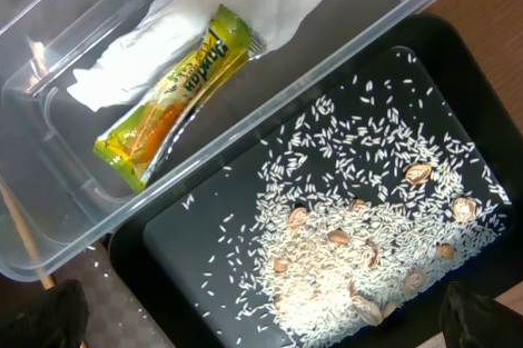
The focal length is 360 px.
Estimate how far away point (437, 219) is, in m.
0.273
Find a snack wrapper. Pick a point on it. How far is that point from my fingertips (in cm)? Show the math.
Where the fingertips would meet: at (258, 314), depth ~ 9.5 cm
Snack wrapper: at (132, 145), depth ~ 25.0 cm
Forward = object depth - fingertip depth = 25.0 - 9.5 = 15.5 cm
Right of the fingertips ~ -8.8 cm
Down from the fingertips ~ -6.0 cm
Straight-line distance = sqrt(forward**2 + right**2 + down**2) = sqrt(15.5**2 + (-8.8)**2 + (-6.0)**2) = 18.8 cm
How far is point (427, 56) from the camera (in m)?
0.251
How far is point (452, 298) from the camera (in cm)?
8.7
